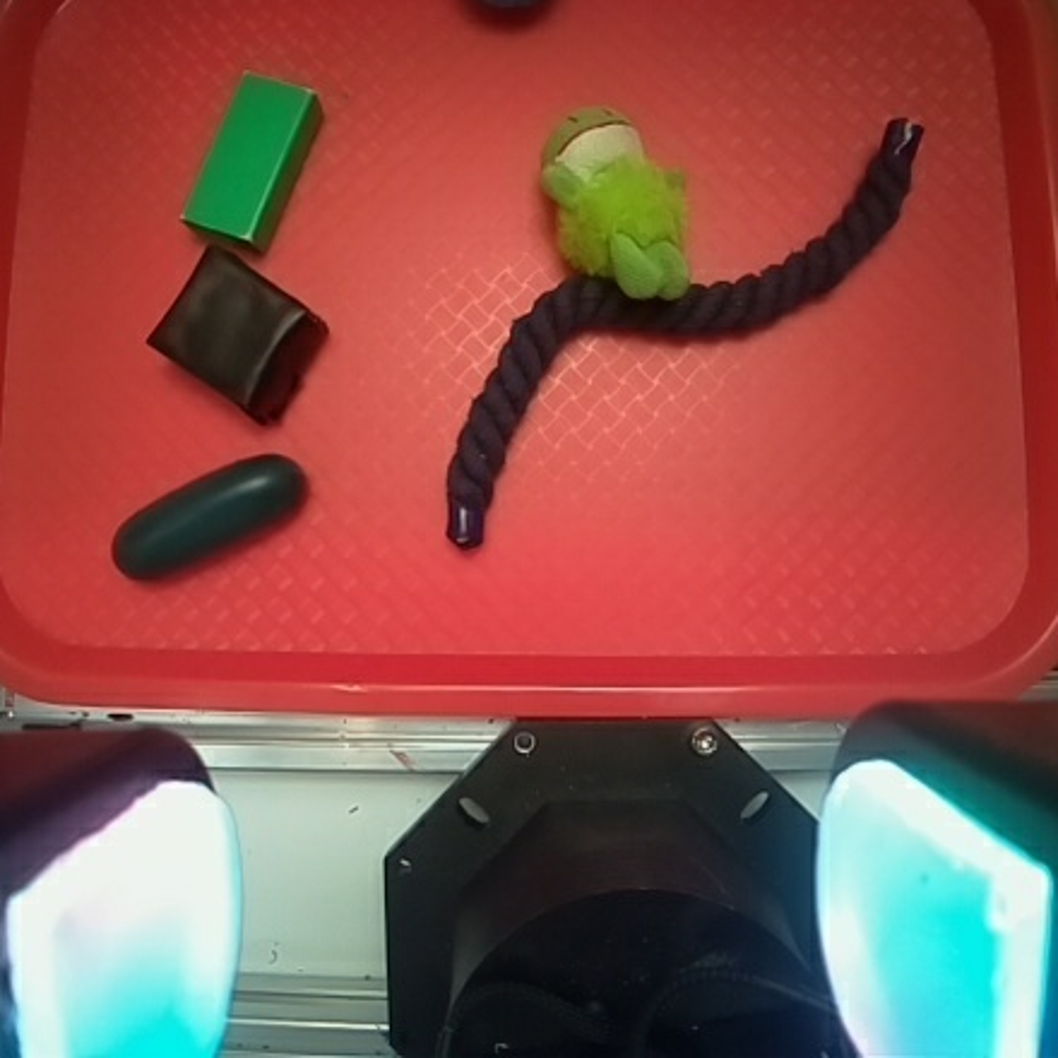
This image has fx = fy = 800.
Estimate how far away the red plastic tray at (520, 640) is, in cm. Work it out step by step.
Actual size ≈ 25.9 cm
Edge pixels: (515, 22), (515, 712)
Size in the image = 712 − 22 = 690 px
Distance = focal length × actual size / size in the image = 800 × 25.9 / 690 = 30.0 cm
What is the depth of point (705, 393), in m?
0.289
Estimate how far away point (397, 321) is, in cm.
29.4
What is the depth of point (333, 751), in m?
0.290
